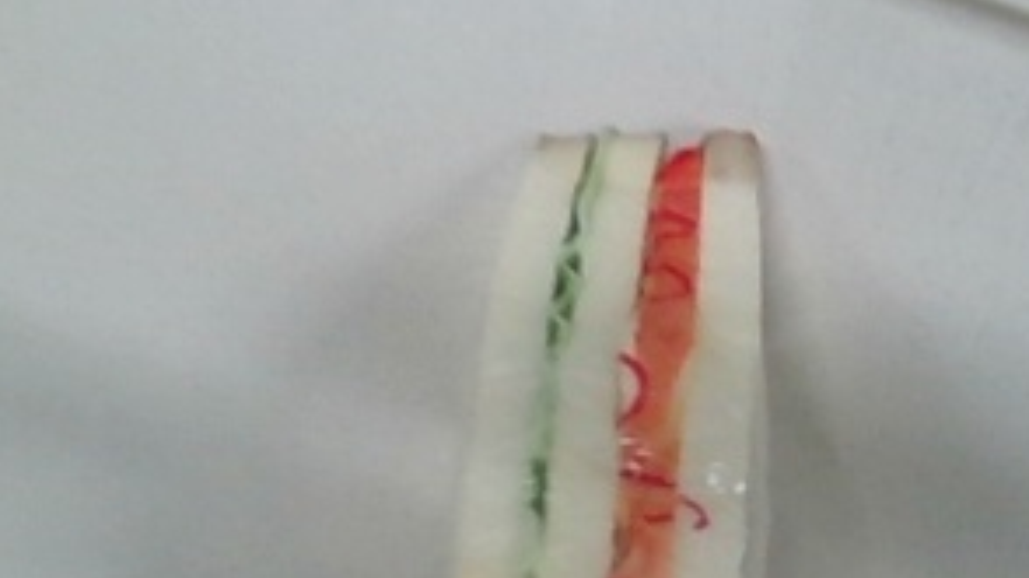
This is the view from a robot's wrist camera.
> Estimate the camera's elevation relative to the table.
~0.288 metres
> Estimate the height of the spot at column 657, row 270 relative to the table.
~0.031 metres
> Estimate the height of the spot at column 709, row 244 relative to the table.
~0.025 metres
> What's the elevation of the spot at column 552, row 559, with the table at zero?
~0.078 metres
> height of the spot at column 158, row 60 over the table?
~0.000 metres
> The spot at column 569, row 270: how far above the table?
~0.028 metres
